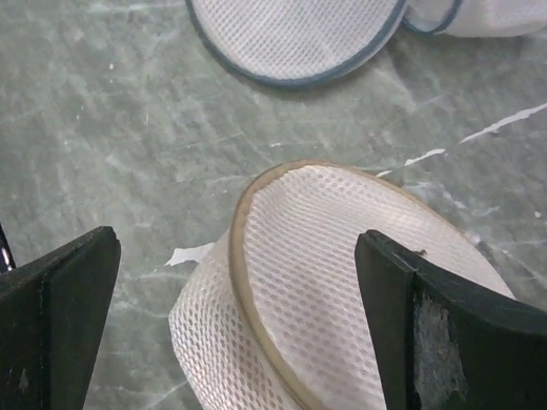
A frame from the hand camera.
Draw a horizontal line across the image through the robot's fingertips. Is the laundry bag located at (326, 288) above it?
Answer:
no
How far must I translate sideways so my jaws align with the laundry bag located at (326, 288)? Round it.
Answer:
right by 4 centimeters
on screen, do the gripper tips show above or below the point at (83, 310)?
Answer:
above
